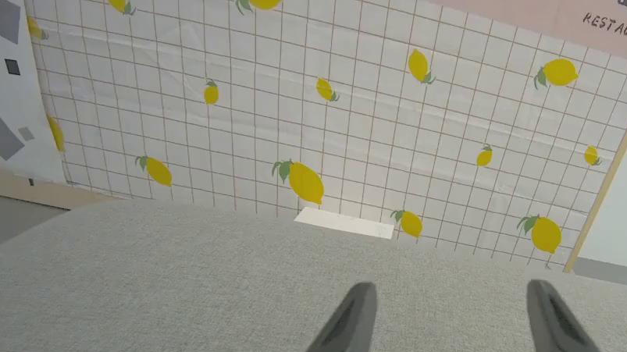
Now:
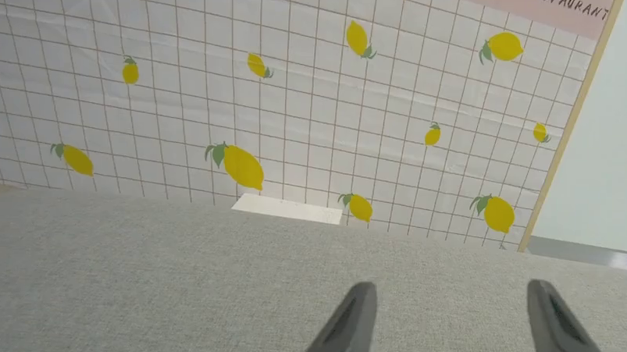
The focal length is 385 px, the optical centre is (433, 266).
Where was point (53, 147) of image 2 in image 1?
[137, 159]
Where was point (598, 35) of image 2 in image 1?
out of view
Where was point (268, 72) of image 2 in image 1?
[335, 96]
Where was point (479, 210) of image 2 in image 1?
[526, 229]
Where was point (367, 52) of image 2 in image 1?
[426, 78]
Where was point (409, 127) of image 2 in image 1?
[462, 148]
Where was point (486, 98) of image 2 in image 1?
[539, 122]
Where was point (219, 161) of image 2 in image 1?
[284, 177]
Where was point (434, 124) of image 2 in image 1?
[486, 146]
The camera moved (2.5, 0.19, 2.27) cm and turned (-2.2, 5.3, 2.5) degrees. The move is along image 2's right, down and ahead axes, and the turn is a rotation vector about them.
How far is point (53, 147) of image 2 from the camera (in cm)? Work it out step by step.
In image 1: (137, 159)
Lens distortion: too large to triangulate
Estimated depth ≈ 74.7 cm
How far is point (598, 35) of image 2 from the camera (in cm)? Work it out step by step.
In image 1: out of view, so can't triangulate
Estimated depth ≈ 73.1 cm
